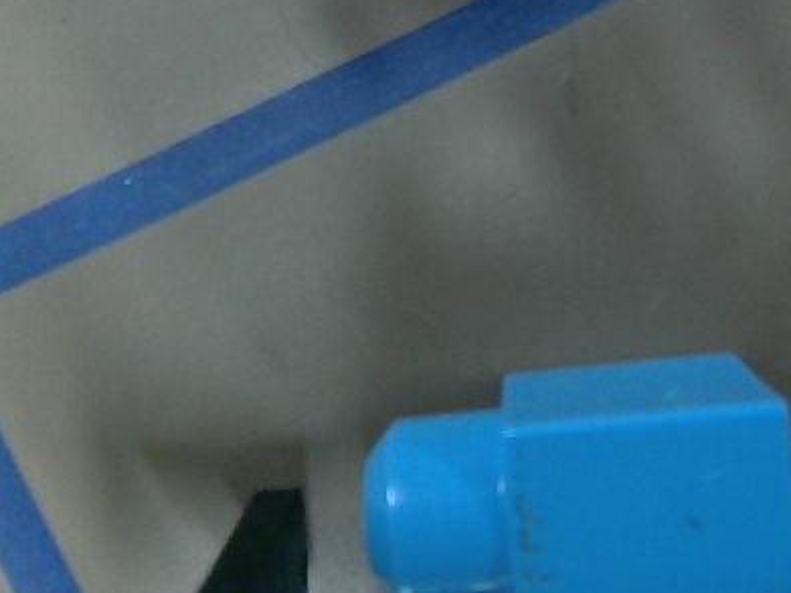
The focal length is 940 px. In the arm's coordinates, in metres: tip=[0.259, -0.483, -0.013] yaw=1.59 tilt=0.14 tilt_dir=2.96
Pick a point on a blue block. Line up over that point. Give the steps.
Blue block: pixel (638, 513)
Where the gripper would land: (593, 508)
Gap right in the image ≈ 0.002 m
Gap up in the image ≈ 0.013 m
Image right, in the arm's axes = (cos(yaw), sin(yaw)) = (cos(1.59), sin(1.59)) = (-0.019, 1.000)
Image up, in the arm's axes = (-sin(yaw), cos(yaw)) = (-1.000, -0.019)
Move = gap right * image right + gap up * image up = 0.002 * (-0.019, 1.000) + 0.013 * (-1.000, -0.019) = (-0.013, 0.002) m
Goal = tip + move = (0.259, -0.483) + (-0.013, 0.002) = (0.246, -0.481) m
Distance to move = sqrt((-0.013)^2 + 0.002^2) = 0.013 m
Lined up to begin with (within 0.02 m)? 0.013 < 0.02, so yes
